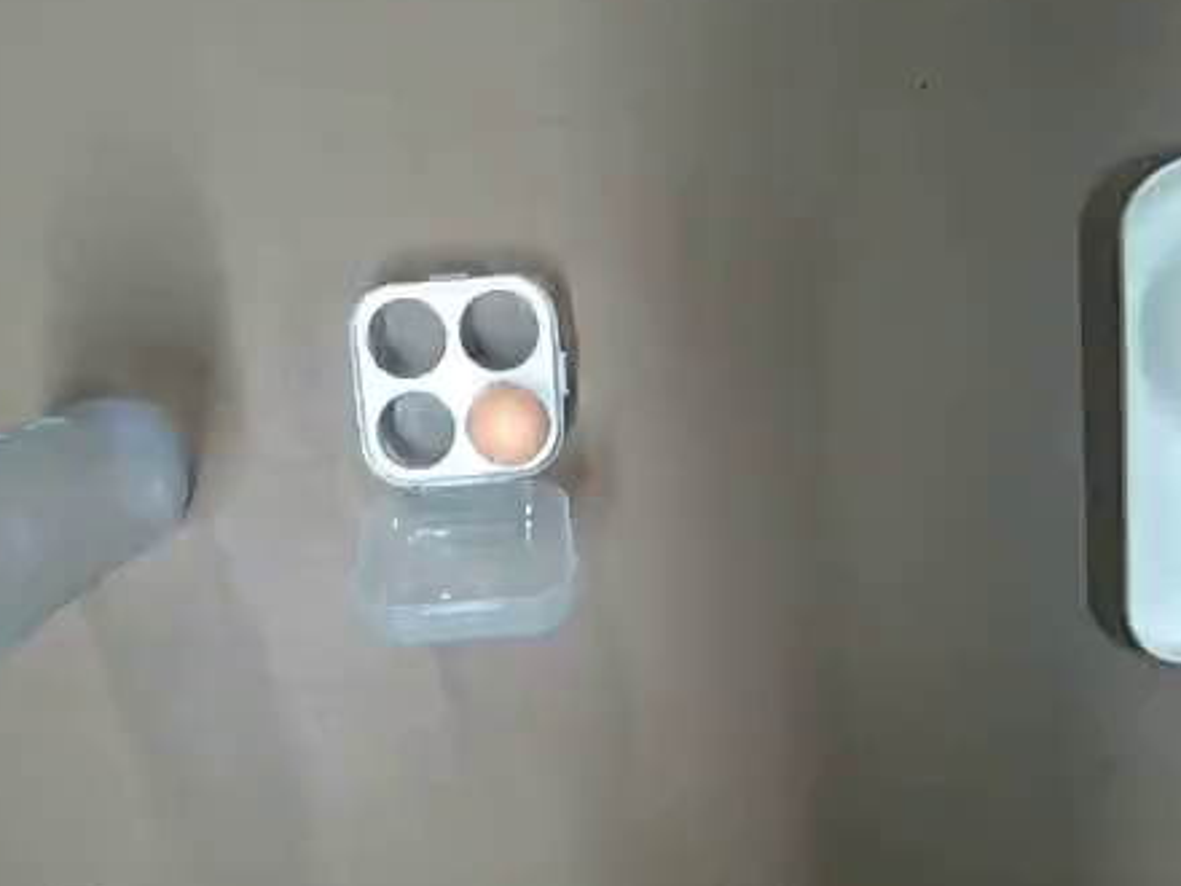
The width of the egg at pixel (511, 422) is 4 centimeters.
